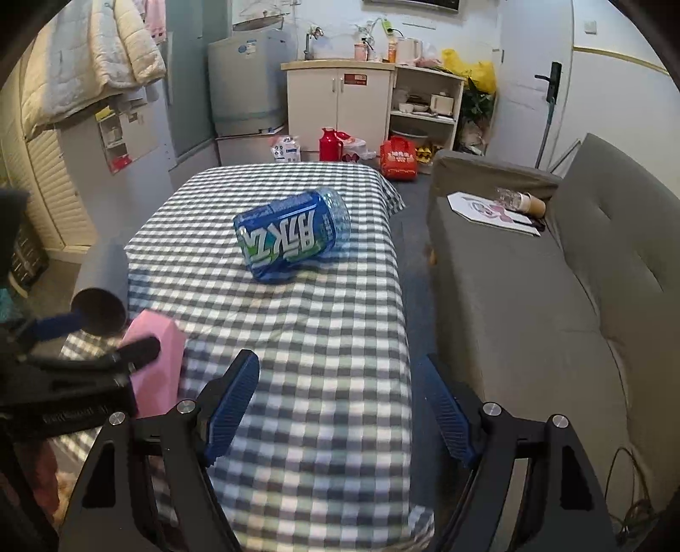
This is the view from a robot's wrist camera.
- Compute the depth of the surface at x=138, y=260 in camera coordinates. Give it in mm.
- Depth: 287 millimeters.
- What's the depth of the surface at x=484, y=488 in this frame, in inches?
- It's 1.6 inches away.
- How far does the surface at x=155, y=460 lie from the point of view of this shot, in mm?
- Depth: 130 millimeters.
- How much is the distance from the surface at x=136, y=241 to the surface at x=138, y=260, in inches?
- That's roughly 2.3 inches.
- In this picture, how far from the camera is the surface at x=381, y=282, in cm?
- It's roughly 26.6 centimeters from the lens.
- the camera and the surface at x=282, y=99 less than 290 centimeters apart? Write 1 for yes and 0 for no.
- 1
